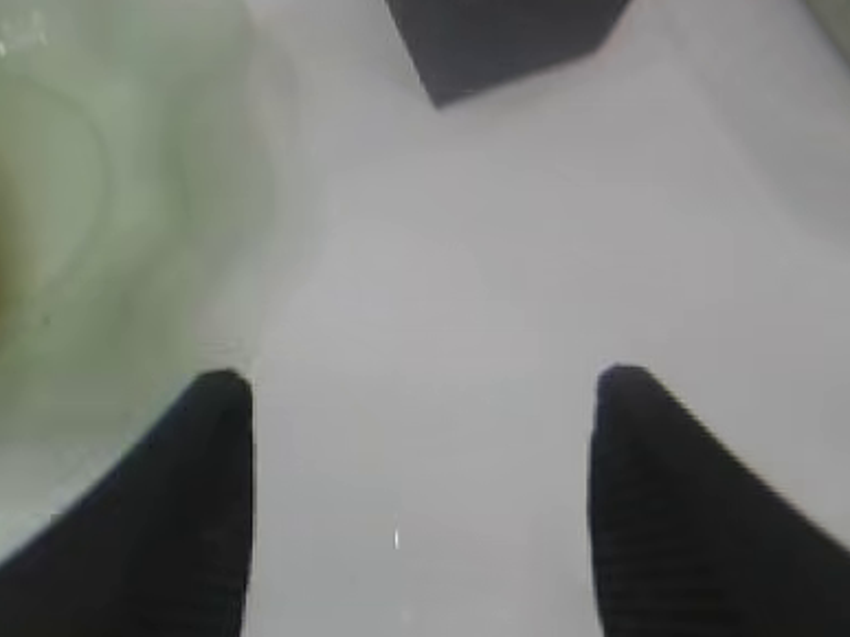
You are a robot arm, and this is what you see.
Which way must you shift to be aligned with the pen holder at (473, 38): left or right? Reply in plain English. Relative to my fingers, the pen holder at (473, 38) is on my right.
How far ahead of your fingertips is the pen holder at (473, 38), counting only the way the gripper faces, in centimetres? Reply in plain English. The gripper's remaining advance to be level with the pen holder at (473, 38) is 24.2 cm.
